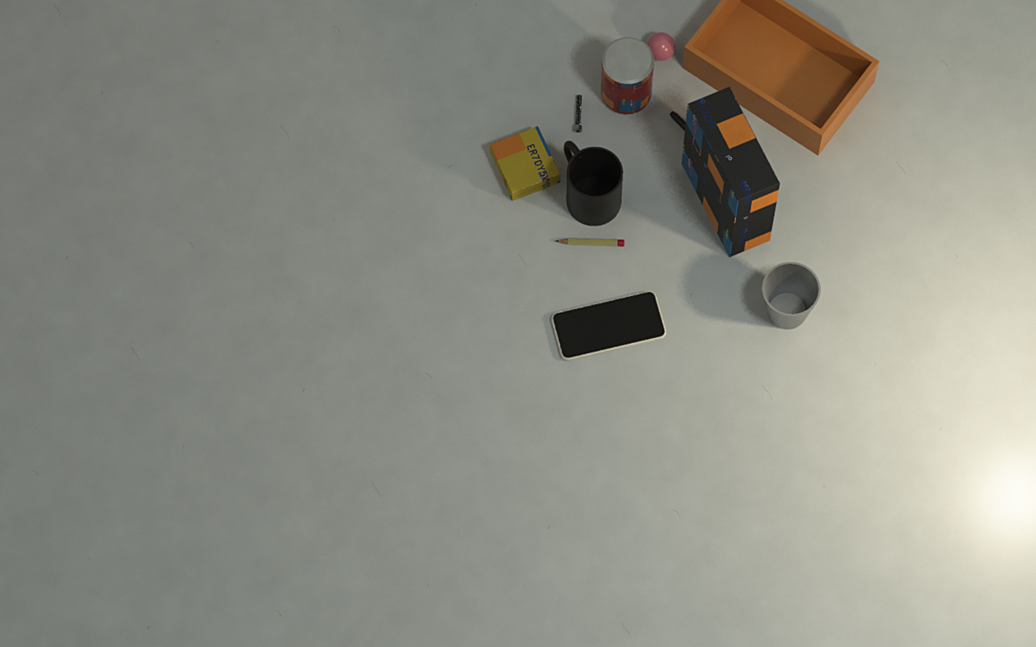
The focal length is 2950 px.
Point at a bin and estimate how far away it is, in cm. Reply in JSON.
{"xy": [782, 67], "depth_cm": 431.0}
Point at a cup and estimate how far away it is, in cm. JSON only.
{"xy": [790, 293], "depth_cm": 418.0}
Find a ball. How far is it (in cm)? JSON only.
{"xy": [661, 46], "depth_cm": 428.3}
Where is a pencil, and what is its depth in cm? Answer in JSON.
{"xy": [592, 242], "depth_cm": 420.6}
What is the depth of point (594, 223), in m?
4.217
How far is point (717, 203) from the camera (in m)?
4.140
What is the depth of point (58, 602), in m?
4.031
